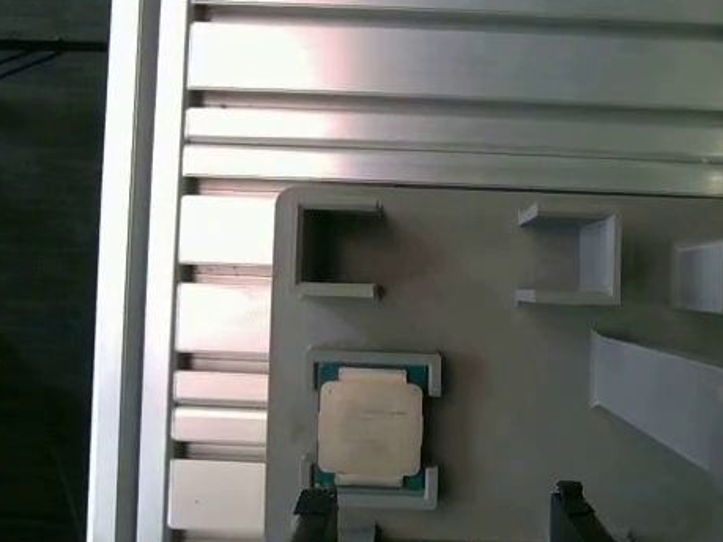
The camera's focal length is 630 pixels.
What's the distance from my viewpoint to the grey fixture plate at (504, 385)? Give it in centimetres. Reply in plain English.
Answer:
Somewhere near 27.1 centimeters.
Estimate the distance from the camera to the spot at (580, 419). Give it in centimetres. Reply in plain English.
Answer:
That's 26.9 centimeters.
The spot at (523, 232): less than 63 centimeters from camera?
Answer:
yep
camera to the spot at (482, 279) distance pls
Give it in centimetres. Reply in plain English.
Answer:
The spot at (482, 279) sits about 27.3 centimeters away.
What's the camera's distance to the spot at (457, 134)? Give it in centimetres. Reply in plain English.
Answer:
Depth: 28.2 centimeters.
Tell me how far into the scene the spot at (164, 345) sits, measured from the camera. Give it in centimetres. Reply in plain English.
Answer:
I'd say 29.1 centimeters.
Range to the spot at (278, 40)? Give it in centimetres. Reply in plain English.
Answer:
Estimated at 28.8 centimeters.
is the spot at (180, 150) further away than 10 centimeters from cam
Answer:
yep
